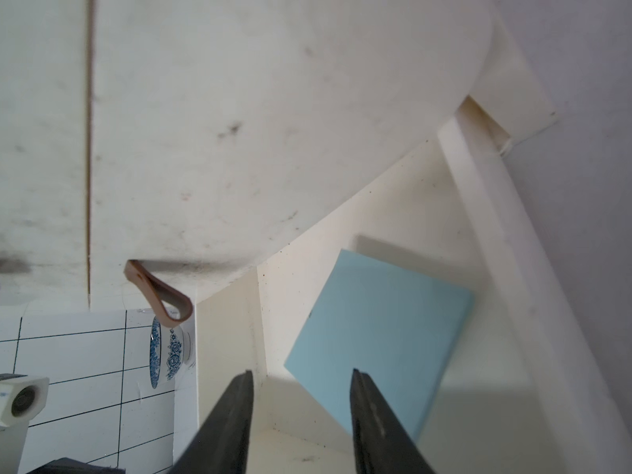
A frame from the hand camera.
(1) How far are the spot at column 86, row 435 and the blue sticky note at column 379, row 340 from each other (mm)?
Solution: 698mm
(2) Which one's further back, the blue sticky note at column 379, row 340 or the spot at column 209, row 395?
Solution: the spot at column 209, row 395
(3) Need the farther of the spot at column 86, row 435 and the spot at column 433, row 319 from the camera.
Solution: the spot at column 86, row 435
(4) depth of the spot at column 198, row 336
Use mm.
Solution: 226mm
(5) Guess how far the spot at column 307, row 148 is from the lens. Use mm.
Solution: 70mm
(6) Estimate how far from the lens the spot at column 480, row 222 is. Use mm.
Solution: 65mm
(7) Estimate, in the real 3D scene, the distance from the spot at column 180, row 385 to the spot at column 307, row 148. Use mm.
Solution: 637mm
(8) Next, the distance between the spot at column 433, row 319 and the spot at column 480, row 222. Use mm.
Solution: 79mm
